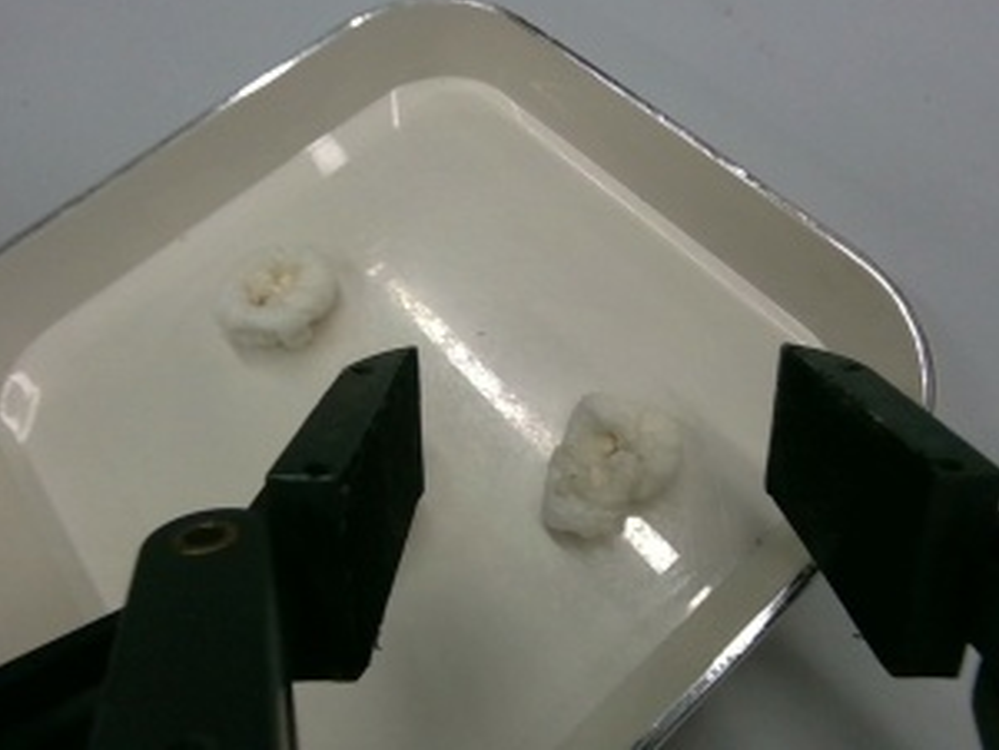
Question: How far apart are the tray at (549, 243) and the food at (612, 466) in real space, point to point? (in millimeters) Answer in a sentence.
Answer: The distance separating the tray at (549, 243) and the food at (612, 466) is roughly 52 mm.

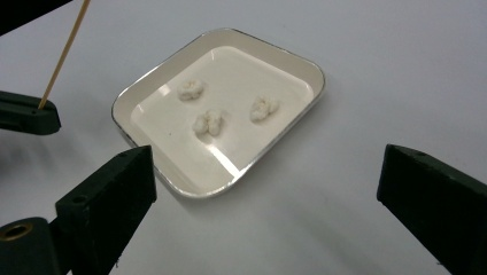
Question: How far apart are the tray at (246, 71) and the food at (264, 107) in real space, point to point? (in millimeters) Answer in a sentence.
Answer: The distance separating the tray at (246, 71) and the food at (264, 107) is roughly 55 mm.

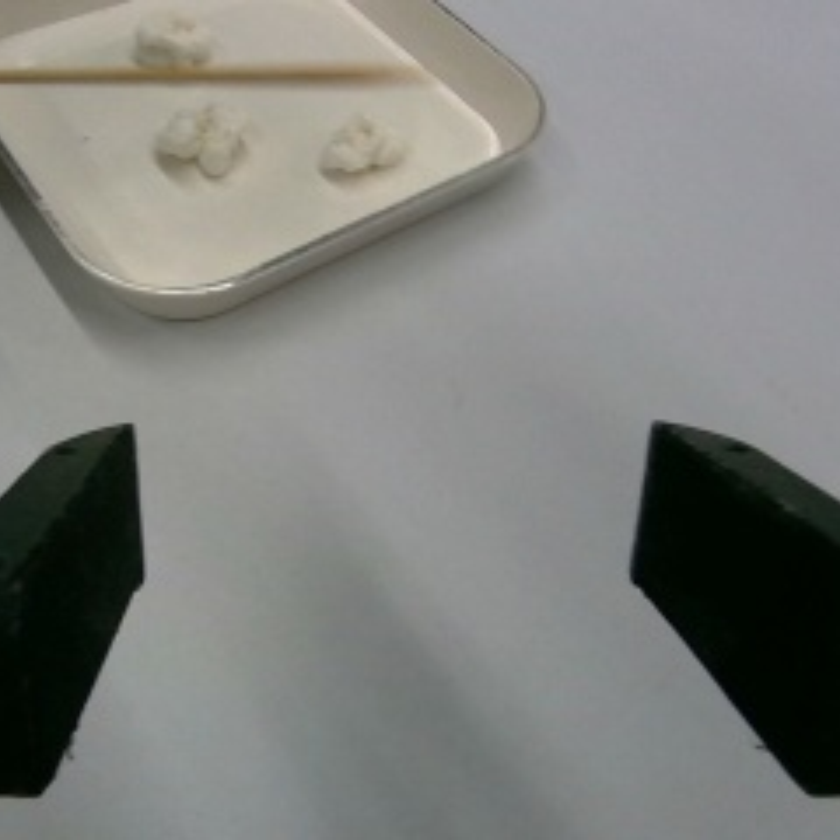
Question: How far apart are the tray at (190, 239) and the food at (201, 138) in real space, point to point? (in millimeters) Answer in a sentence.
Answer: The distance separating the tray at (190, 239) and the food at (201, 138) is roughly 33 mm.

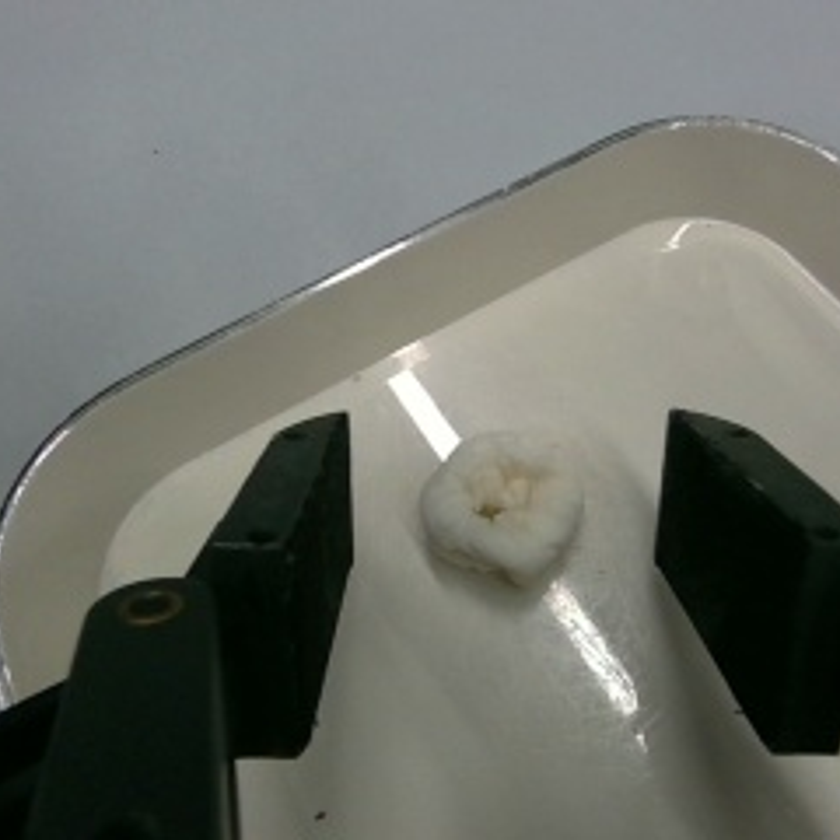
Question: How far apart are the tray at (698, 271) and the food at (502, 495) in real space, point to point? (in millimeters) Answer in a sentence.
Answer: The distance separating the tray at (698, 271) and the food at (502, 495) is roughly 61 mm.

